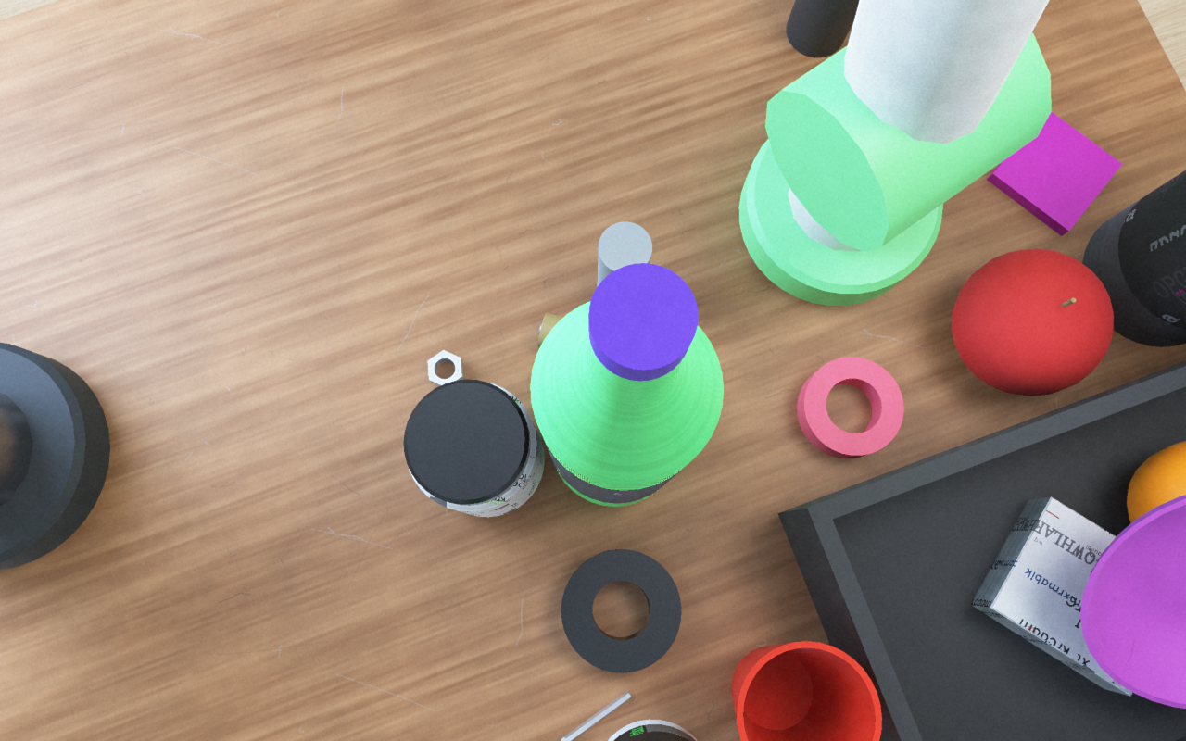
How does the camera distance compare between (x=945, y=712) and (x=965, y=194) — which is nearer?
(x=945, y=712)

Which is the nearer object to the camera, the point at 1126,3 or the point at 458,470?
the point at 458,470

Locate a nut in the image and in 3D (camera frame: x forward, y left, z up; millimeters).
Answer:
(441, 359), at (552, 89, 6)

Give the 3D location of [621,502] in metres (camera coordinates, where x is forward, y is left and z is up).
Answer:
(0.498, -0.015, -0.070)

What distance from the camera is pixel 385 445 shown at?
21.66 inches

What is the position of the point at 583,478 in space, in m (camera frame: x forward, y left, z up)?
(0.386, 0.004, -0.045)

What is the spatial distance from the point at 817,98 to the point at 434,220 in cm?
26.0

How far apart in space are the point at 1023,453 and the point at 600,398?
341 millimetres

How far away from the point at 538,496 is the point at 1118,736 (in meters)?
0.35

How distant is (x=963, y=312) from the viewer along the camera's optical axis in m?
0.52

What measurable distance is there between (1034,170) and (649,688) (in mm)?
387

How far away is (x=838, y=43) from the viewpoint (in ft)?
1.93

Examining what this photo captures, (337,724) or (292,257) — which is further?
(292,257)

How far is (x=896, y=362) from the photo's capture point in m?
0.56

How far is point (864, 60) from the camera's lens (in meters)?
0.38

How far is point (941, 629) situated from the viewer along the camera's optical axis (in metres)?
0.53

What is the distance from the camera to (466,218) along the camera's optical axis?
57.7 cm

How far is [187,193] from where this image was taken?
57.9 cm
